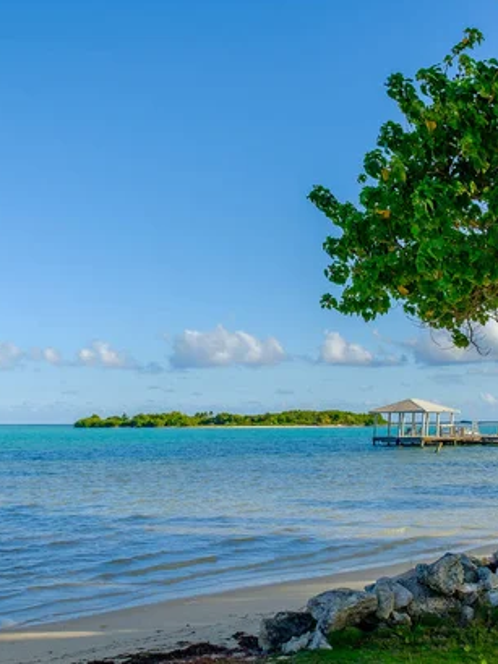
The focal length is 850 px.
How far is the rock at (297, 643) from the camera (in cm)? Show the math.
Endpoints: (281, 652), (319, 631)
True size ~ 41.3 cm
Apparent size = sqrt((319 - 281)**2 + (652 - 631)**2) = 43 px
Distance = focal length * true size / apparent size = 850 * 41.3 / 43 = 816.4 cm
